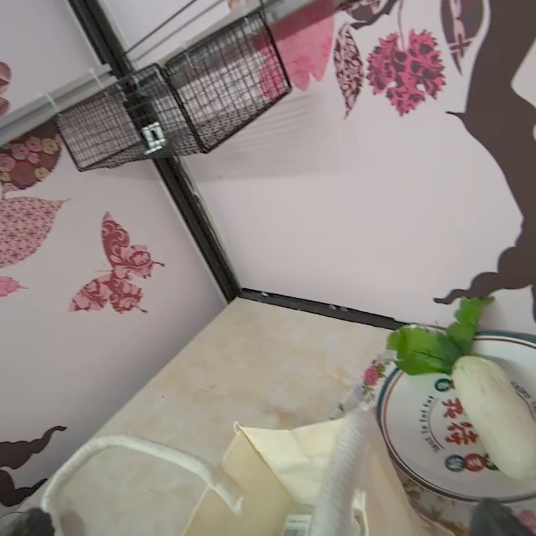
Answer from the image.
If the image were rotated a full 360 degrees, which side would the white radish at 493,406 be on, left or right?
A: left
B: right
B
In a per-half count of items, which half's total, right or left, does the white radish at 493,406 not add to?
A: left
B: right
A
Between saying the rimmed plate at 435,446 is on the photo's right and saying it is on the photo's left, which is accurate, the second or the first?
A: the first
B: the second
A
